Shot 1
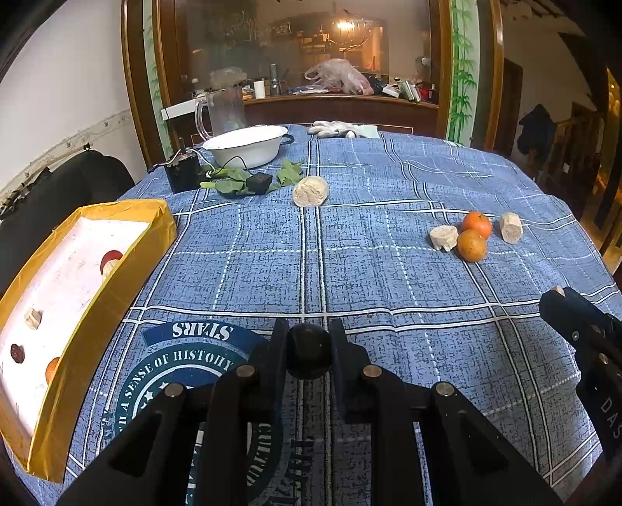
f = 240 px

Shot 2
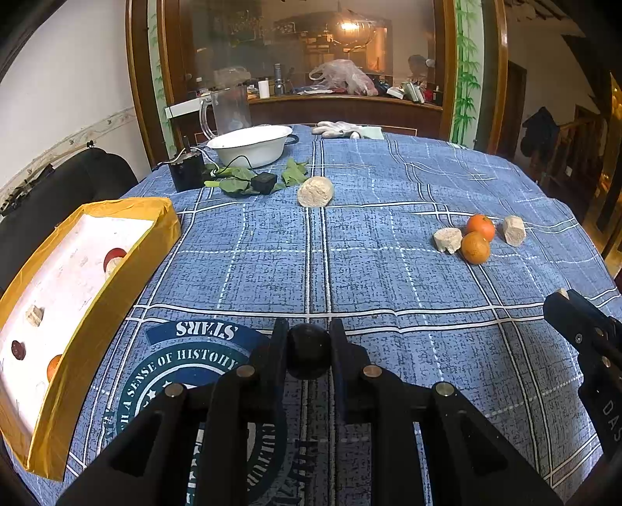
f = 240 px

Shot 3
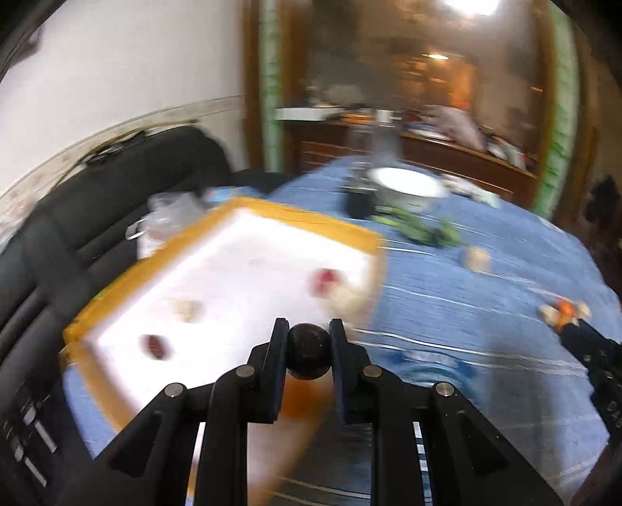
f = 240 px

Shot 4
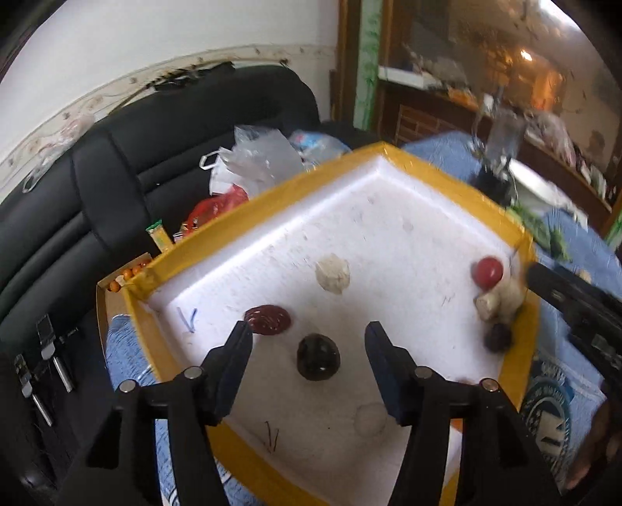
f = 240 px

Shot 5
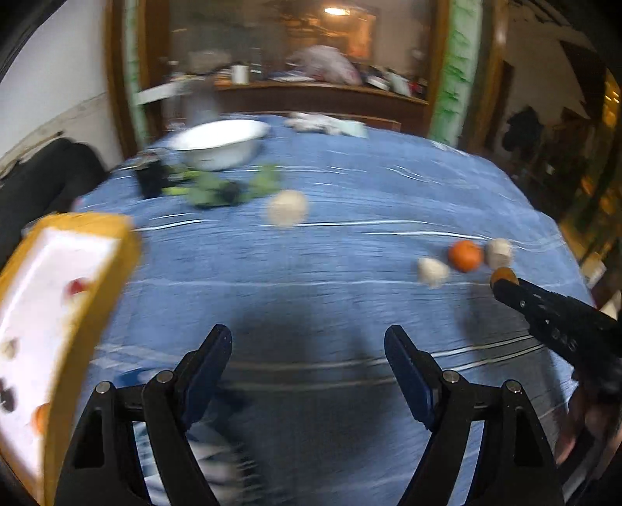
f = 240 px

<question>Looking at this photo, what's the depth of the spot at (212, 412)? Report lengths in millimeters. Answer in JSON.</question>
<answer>{"result_mm": 123}</answer>
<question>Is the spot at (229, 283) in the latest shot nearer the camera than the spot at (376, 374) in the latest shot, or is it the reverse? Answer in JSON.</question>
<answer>{"result": "spot at (376, 374) in the latest shot"}</answer>
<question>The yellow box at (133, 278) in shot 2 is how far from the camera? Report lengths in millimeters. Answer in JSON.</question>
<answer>{"result_mm": 170}</answer>
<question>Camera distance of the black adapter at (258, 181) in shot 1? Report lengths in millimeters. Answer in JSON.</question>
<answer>{"result_mm": 285}</answer>
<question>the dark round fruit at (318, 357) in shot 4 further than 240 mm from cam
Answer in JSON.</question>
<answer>{"result": false}</answer>
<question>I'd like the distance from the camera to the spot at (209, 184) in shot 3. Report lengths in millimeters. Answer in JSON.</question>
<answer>{"result_mm": 1027}</answer>
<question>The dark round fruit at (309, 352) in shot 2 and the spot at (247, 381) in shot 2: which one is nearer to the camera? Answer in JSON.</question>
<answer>{"result": "spot at (247, 381) in shot 2"}</answer>
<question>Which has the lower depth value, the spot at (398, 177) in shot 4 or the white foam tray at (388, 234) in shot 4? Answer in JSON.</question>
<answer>{"result": "white foam tray at (388, 234) in shot 4"}</answer>
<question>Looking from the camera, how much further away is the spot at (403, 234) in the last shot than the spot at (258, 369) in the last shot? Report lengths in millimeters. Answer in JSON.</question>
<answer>{"result_mm": 97}</answer>
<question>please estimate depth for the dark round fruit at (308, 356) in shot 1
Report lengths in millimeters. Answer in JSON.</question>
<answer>{"result_mm": 100}</answer>
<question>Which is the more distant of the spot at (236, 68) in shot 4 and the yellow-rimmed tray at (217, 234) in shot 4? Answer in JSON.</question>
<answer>{"result": "spot at (236, 68) in shot 4"}</answer>
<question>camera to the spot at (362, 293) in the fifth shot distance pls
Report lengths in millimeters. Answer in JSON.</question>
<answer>{"result_mm": 191}</answer>
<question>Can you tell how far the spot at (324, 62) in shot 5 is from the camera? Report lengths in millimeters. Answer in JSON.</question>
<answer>{"result_mm": 644}</answer>
